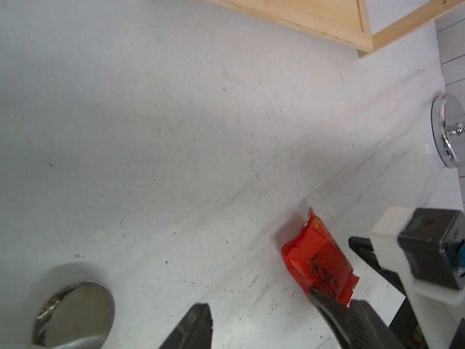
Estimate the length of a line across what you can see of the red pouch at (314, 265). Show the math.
Physical span ≈ 5.3 cm
Edges: (295, 279), (340, 249)
Apparent span = √((340 - 295)² + (279 - 249)²) = 54 px
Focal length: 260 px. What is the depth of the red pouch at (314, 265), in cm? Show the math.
Distance = focal length · physical span / apparent span = 260 · 5.3 / 54 = 25.5 cm
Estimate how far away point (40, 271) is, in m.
0.146
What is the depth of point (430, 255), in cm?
16.3
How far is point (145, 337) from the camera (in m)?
0.174
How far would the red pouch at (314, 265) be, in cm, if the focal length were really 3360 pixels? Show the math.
Distance = focal length · physical span / apparent span = 3360 · 5.3 / 54 = 329.8 cm
